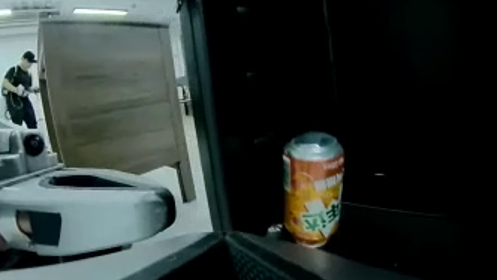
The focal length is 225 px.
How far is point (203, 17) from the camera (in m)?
0.199
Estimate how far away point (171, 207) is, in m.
0.110
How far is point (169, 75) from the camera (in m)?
0.934
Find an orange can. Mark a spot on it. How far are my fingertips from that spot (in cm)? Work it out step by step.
Where the fingertips would meet: at (213, 224), depth ≈ 10.7 cm
Orange can: at (315, 187), depth ≈ 20.5 cm
Forward = object depth - fingertip depth = 20.5 - 10.7 = 9.8 cm
Right of the fingertips ≈ 9.1 cm
Down from the fingertips ≈ 1.4 cm
Straight-line distance = sqrt(forward^2 + right^2 + down^2) = sqrt(9.8^2 + 9.1^2 + 1.4^2) = 13.4 cm
